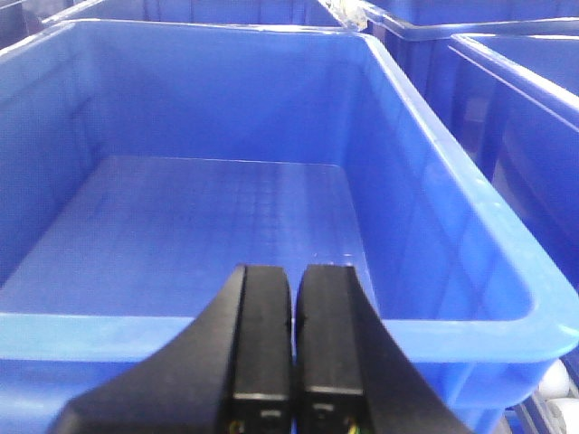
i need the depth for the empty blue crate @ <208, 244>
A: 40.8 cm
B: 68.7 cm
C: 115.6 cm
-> A
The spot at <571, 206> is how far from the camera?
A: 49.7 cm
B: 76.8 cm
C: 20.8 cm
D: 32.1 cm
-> D
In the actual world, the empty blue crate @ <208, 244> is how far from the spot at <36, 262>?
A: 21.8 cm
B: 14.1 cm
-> B
